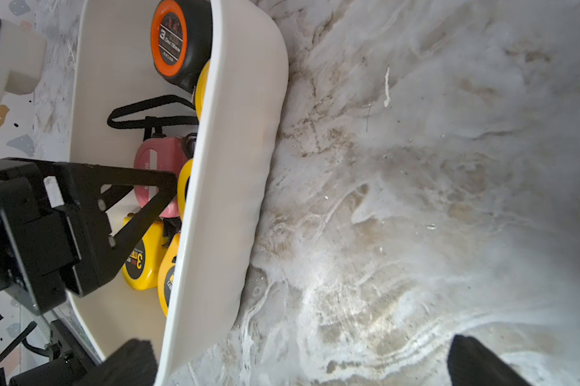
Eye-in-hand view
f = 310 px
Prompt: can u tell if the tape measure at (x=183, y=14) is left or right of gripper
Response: left

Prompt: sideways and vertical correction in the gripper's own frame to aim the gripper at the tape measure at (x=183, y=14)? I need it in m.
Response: left: 0.074m, then up: 0.084m

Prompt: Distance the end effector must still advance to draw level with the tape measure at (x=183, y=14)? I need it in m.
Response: roughly 0.148m

